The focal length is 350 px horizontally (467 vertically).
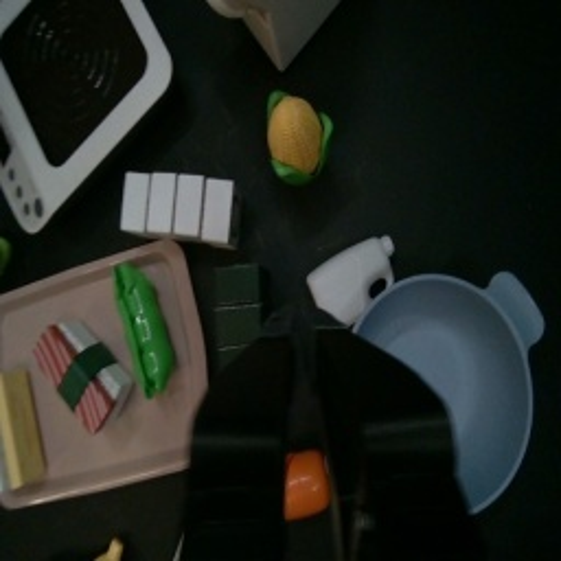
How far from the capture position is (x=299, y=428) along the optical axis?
0.283 meters

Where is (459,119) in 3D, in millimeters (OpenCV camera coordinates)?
(143, -97, 276)

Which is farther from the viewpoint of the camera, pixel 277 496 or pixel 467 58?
pixel 467 58

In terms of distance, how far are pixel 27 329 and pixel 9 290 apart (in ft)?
0.120

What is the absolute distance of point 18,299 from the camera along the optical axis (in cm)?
31.9

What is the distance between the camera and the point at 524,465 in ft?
0.834

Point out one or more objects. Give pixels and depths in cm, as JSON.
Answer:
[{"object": "detergent bottle", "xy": [347, 277], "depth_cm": 26.0}, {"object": "toy burger", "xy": [296, 132], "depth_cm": 22.4}]

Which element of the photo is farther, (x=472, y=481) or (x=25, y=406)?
(x=25, y=406)

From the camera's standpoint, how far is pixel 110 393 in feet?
0.916

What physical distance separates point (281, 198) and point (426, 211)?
0.390ft

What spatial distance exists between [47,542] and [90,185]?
24.9 centimetres

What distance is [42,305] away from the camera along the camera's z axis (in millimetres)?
322

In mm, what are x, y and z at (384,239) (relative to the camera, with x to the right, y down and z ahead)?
(80, -23, 269)

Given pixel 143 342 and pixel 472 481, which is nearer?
pixel 472 481

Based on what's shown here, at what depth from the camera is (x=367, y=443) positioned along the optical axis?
7.1 centimetres

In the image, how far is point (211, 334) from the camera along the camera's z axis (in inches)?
11.76

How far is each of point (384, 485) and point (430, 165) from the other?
0.825ft

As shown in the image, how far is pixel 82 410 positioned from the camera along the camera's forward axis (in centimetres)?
28.1
